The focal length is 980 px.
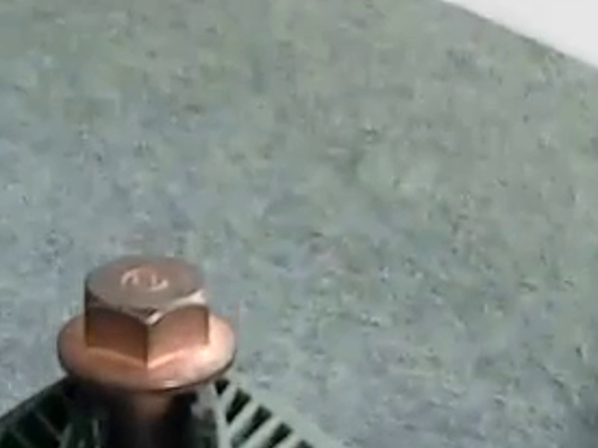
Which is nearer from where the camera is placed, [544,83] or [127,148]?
[127,148]

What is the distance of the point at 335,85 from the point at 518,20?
116 millimetres

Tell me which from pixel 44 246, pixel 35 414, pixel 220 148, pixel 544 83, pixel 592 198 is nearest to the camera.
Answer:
pixel 35 414

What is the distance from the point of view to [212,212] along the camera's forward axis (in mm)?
331

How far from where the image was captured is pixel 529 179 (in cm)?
40.0

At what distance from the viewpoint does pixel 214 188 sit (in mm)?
339

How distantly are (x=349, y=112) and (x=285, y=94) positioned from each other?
26mm

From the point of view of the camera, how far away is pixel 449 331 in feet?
1.067

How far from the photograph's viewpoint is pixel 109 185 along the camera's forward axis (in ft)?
1.062

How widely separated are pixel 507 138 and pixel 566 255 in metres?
0.064

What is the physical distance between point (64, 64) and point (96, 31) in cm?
2.8

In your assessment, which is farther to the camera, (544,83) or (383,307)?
(544,83)

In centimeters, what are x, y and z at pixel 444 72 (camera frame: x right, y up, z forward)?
(6.2, 6.5, 43.8)

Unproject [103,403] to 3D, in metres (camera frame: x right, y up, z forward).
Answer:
(-0.024, -0.022, 0.117)

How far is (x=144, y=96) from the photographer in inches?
14.29

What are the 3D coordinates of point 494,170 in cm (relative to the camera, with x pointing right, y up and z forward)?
(7.5, 2.1, 39.7)

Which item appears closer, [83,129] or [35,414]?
[35,414]

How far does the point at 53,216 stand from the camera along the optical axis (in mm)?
306

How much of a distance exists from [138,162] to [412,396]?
0.121m

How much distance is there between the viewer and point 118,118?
0.350 m

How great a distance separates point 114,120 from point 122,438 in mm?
243

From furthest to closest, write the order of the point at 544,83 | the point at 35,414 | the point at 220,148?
the point at 544,83
the point at 220,148
the point at 35,414

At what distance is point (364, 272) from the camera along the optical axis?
333 mm
